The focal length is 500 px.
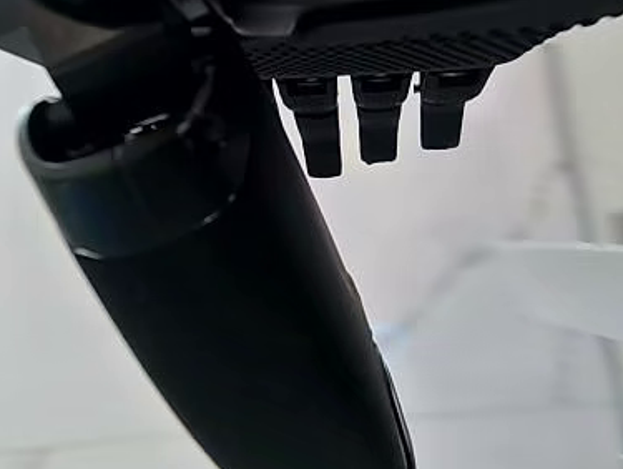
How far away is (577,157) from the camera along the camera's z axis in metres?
0.451

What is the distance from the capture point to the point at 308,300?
0.067 metres

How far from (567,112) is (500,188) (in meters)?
0.092

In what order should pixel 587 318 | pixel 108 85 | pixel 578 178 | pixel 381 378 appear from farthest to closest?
pixel 578 178, pixel 587 318, pixel 381 378, pixel 108 85

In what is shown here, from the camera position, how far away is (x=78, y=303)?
59.7cm

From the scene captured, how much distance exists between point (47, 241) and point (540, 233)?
56.0cm

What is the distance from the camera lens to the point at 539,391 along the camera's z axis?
1.592 feet

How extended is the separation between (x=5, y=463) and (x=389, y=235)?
538 millimetres

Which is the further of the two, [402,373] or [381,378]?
[402,373]

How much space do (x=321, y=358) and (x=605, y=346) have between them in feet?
1.600

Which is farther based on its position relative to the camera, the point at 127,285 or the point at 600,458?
the point at 600,458

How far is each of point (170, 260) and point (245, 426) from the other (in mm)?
31

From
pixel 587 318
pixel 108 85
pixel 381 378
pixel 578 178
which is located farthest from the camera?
pixel 578 178

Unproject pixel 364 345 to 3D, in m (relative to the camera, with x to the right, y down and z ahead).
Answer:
(0.008, 0.017, 0.078)

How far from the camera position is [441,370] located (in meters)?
0.511

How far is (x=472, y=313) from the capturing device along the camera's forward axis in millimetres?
503

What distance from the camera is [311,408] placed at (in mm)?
75

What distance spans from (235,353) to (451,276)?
46.8cm

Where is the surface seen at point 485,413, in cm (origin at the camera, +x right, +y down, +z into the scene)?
(16.9, 17.3, 49.8)

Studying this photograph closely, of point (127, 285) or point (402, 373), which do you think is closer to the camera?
point (127, 285)

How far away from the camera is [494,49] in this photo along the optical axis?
0.069 meters

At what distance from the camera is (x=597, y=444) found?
0.471 meters

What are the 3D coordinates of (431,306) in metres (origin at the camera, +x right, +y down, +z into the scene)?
(0.121, 0.073, 0.515)
